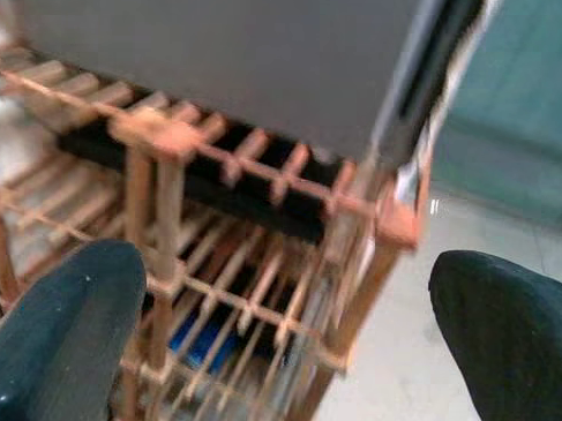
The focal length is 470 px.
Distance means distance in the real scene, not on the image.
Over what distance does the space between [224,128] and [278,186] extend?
0.118m

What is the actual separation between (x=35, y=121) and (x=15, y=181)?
3.43 inches

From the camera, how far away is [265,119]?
1.598 ft

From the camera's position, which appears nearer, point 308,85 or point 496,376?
point 496,376

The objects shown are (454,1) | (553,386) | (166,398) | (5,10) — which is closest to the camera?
(553,386)

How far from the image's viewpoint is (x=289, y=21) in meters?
0.422

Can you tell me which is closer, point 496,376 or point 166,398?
point 496,376

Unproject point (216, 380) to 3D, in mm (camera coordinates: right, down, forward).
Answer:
(-104, 270, 734)

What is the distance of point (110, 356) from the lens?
8.0 centimetres

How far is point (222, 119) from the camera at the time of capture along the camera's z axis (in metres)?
0.505

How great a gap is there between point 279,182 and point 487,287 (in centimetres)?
35.0

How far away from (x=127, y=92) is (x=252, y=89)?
155 millimetres

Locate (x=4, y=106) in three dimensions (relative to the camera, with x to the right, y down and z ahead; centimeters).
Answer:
(-34.0, -12.7, 55.3)

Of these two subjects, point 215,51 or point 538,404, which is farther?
point 215,51

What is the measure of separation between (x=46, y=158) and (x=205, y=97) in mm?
302

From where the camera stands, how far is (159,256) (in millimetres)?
529

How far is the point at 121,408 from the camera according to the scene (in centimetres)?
75.3

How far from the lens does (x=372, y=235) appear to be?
0.425 metres

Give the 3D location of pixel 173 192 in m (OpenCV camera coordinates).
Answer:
(-0.111, -0.018, 0.476)

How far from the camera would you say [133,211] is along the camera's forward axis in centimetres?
49.7

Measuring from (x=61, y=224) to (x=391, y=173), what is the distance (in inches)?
18.04

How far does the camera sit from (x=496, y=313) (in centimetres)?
8.2

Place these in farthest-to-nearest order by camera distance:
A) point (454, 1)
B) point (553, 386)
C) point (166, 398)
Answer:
point (166, 398) > point (454, 1) > point (553, 386)
